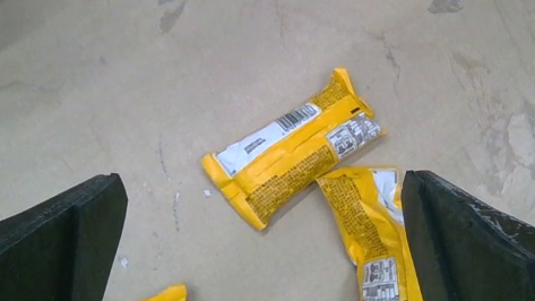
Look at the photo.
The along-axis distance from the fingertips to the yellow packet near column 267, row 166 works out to 11 cm.
